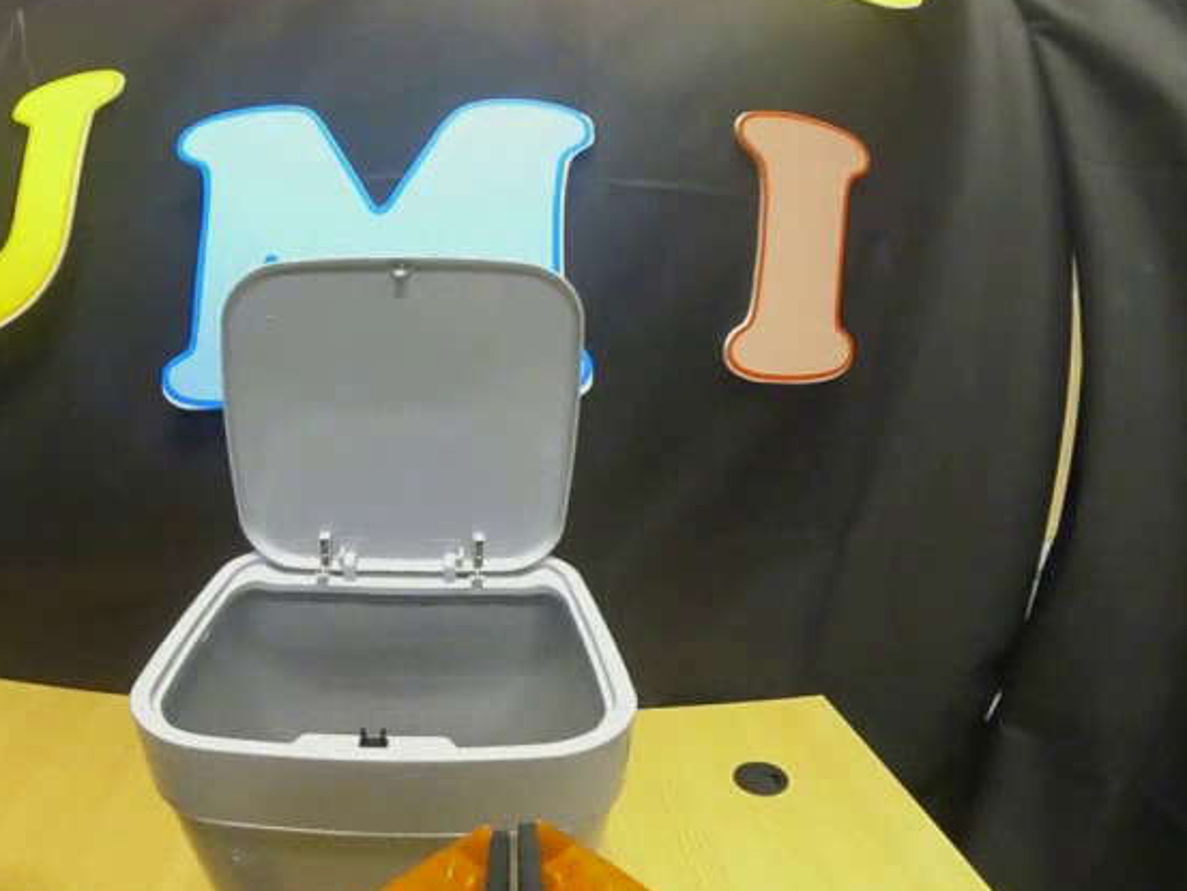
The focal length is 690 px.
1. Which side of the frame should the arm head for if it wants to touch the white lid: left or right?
Left.
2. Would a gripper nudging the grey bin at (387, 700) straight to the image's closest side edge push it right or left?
Left.
